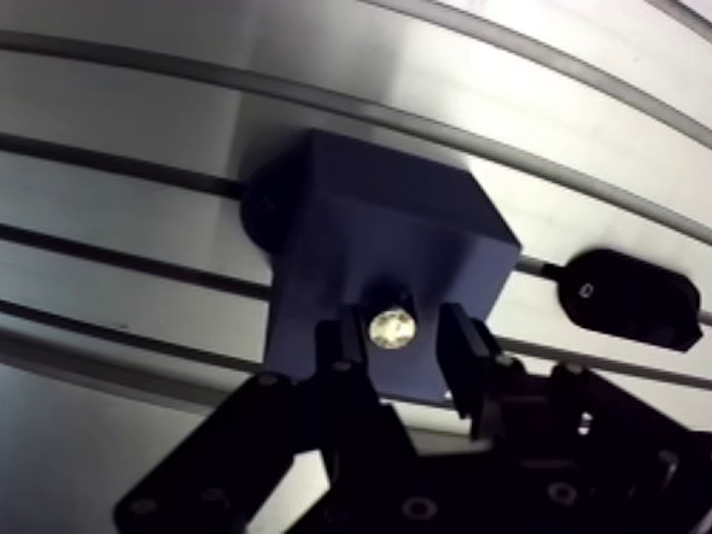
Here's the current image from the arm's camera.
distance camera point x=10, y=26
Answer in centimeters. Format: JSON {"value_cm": 18.5}
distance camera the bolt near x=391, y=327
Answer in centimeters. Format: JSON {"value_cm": 18.1}
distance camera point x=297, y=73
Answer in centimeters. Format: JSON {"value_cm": 21.2}
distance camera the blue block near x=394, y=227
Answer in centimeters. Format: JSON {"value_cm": 17.2}
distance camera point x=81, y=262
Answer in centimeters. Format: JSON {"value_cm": 24.9}
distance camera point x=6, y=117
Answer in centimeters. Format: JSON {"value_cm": 20.6}
